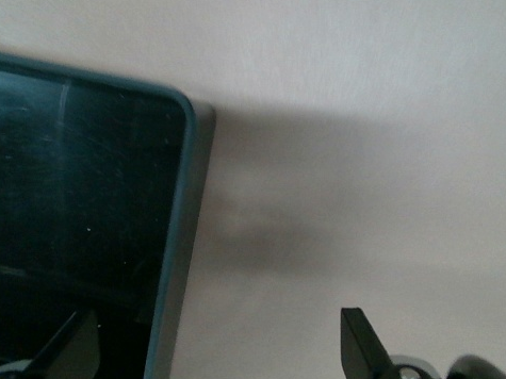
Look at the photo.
If the gripper moves 5 in in the direction it points, is it still short of the box at <175, 227>, or not? True or false?
false
Tell me how to nudge the arm so it's aiming right at the box at <175, 227>.
left: 1.1 in, up: 0.7 in
